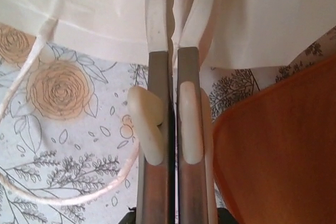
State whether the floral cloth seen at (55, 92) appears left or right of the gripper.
left
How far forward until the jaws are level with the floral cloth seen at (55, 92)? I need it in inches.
4.1
